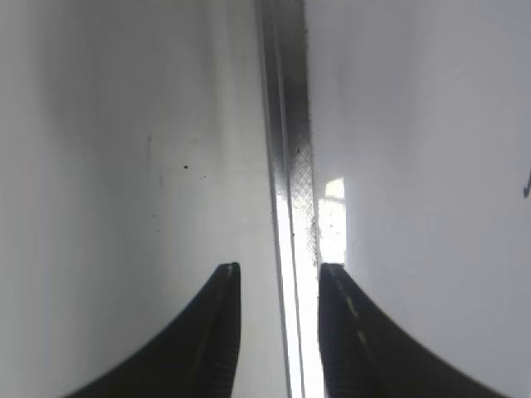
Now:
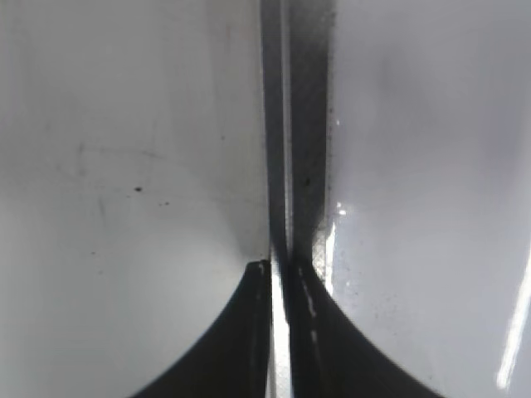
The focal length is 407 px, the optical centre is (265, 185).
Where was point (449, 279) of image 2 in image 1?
[395, 222]
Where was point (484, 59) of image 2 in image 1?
[397, 71]
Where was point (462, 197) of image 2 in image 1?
[396, 162]
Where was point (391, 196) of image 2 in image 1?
[349, 162]
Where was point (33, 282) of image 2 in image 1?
[111, 230]
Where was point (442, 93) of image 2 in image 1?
[374, 93]
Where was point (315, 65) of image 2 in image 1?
[295, 78]
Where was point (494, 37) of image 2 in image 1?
[401, 58]
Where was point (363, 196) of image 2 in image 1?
[331, 162]
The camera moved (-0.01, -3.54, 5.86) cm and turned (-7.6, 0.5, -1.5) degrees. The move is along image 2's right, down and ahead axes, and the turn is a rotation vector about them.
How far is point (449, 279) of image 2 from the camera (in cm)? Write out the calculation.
In image 1: (395, 222)
Lens distortion: small
With the camera's turn undone = (395, 222) rotated by (7.6, -0.5, 1.5) degrees = (390, 171)
Parallax in y = 171 - 279 = -108 px
Pixels from centre = 171 - 185 = -14 px
Depth = (focal length * move down - pixels from centre * move ahead) / parallax = (407 * (-3.54) - (-14) * 5.86) / (-108) = (-1440.78 - (-82.04)) / (-108) = -1358.74 / (-108) = 12.6 cm
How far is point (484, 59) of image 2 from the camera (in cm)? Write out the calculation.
In image 1: (397, 71)
Lens distortion: small
With the camera's turn undone = (397, 71) rotated by (7.6, -0.5, 1.5) degrees = (403, 14)
Parallax in x = 403 - 484 = -81 px
Pixels from centre = 403 - 265 = 138 px
Depth = (focal length * move right - pixels from centre * move ahead) / parallax = (407 * (-0.01) - 138 * 5.86) / (-81) = (-4.07 - 808.68) / (-81) = -812.75 / (-81) = 10.0 cm
